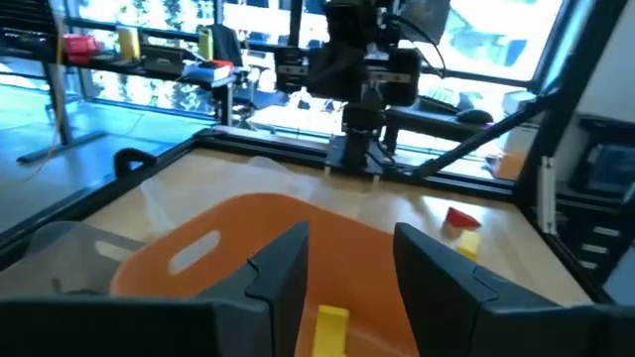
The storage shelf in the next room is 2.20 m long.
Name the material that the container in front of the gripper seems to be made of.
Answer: It seems to be made of plastic.
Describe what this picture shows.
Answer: Two dark gripper fingers reach toward an orange bin with a yellow block in it, on a light tabletop with a few other small objects and robot equipment behind.
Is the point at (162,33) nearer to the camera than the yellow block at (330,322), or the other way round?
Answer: The yellow block at (330,322), it seems.
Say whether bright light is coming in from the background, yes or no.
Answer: Yes, bright light is coming in from the background.
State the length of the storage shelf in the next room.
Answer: 2.20 m
